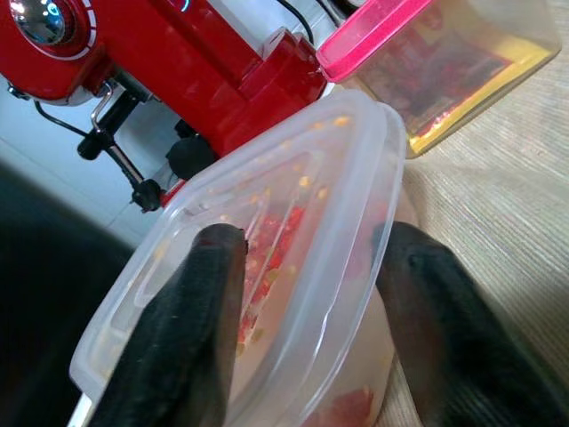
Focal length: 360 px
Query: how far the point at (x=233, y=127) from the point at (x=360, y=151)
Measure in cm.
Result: About 29.2 cm.
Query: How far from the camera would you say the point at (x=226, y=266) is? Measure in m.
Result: About 0.074 m.
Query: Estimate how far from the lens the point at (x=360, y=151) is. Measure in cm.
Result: About 10.8 cm.
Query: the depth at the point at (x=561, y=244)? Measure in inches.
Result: About 4.3 in.
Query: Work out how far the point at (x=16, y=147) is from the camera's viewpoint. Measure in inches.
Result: About 24.2 in.
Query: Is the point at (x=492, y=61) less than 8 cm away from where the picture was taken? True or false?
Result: False.
